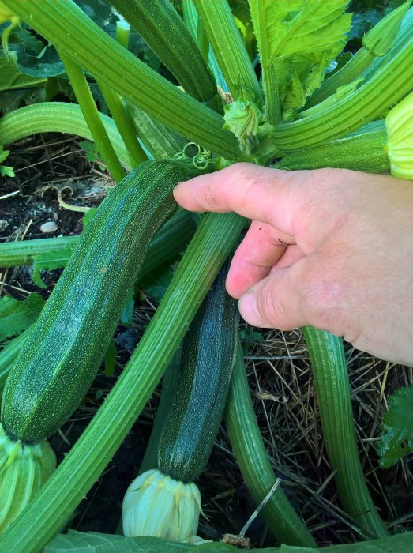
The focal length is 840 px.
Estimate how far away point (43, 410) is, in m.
0.538
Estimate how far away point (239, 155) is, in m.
0.592
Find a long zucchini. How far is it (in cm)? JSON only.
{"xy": [186, 426], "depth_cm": 58.5}
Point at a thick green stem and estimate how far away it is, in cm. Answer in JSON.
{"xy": [340, 429], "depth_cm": 63.5}
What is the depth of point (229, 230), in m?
0.595
